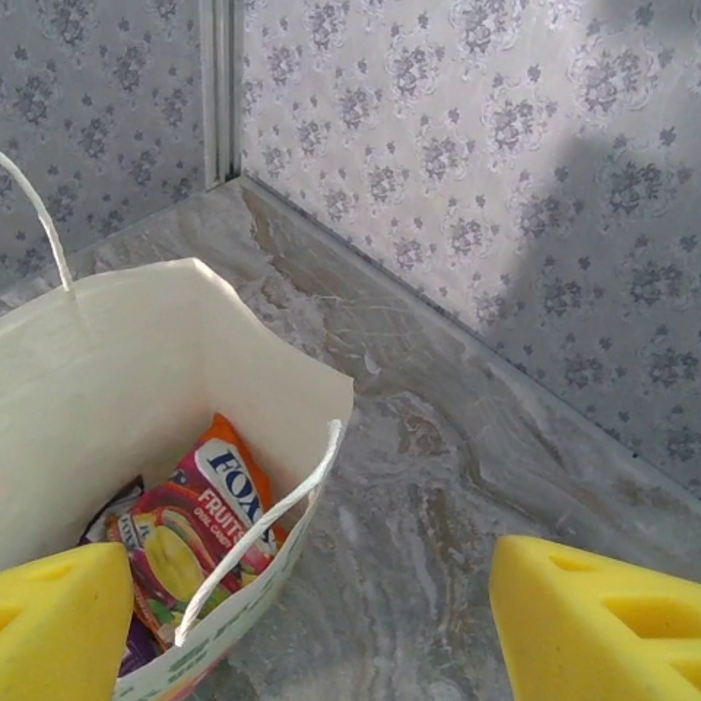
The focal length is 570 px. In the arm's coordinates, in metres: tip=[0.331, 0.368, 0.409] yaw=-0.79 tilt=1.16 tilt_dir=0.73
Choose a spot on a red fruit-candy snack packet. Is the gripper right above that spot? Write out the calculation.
Red fruit-candy snack packet: at (203, 511)
Going straight down, the gripper lands: below the picture
Error right in the picture ~ -0.044 m
Error up in the picture ~ 0.141 m
Picture right, in the arm's axes = (cos(yaw), sin(yaw)) = (cos(-0.79), sin(-0.79)) = (0.704, -0.710)
Picture up, in the arm's axes = (-sin(yaw), cos(yaw)) = (0.710, 0.704)
Move = error right * picture right + error up * picture up = -0.044 * (0.704, -0.710) + 0.141 * (0.710, 0.704) = (0.069, 0.131) m
Target = tip + move = (0.331, 0.368) + (0.069, 0.131) = (0.400, 0.499) m
Distance to move = sqrt(0.069**2 + 0.131**2) = 0.148 m
Lined up (within 0.02 m)? 0.148 >= 0.02, so no
